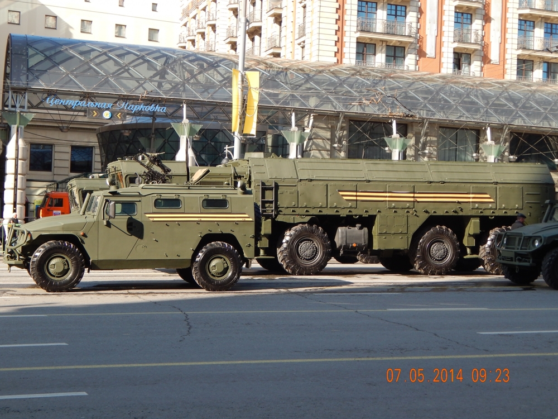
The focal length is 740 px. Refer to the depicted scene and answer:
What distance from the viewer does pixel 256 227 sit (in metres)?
17.9

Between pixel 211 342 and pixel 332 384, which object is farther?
pixel 211 342

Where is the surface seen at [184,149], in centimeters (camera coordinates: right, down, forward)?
(-387, -245, 3006)

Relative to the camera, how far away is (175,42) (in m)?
73.1

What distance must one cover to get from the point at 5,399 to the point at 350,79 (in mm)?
31037

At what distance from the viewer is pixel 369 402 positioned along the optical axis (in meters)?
6.88

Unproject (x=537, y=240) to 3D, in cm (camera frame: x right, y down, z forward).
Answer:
(587, 70, 1669)

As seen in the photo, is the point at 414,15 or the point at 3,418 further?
the point at 414,15

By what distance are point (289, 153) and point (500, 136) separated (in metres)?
13.3

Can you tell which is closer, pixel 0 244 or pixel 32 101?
pixel 0 244

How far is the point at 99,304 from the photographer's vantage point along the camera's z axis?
42.3 feet

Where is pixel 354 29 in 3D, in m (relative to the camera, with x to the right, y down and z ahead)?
(5.29, -12.60, 51.47)

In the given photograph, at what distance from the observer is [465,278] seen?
20.0 m

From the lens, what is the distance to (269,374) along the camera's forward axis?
7922 millimetres

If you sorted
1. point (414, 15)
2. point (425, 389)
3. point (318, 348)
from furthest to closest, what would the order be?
point (414, 15)
point (318, 348)
point (425, 389)

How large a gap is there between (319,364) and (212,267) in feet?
23.4

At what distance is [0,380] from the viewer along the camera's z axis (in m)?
7.41

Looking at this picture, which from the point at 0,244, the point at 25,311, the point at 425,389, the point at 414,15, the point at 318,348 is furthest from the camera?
the point at 414,15

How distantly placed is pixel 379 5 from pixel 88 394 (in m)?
48.4

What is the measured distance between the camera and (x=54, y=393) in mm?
6977

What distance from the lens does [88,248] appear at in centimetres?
1478

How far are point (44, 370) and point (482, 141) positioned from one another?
36.7 m

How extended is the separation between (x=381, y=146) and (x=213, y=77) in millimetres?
11226
